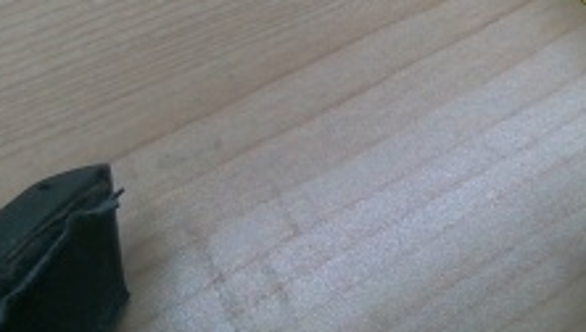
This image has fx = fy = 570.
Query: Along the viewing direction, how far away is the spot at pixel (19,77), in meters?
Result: 0.119 meters
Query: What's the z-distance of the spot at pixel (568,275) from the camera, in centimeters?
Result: 9.9 centimeters
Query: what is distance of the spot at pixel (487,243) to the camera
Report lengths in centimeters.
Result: 10.2 centimeters
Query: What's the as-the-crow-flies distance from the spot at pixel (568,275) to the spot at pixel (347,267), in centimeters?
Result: 3.9 centimeters
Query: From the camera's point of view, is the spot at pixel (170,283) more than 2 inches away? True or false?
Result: true
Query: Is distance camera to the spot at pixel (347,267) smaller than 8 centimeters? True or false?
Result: false
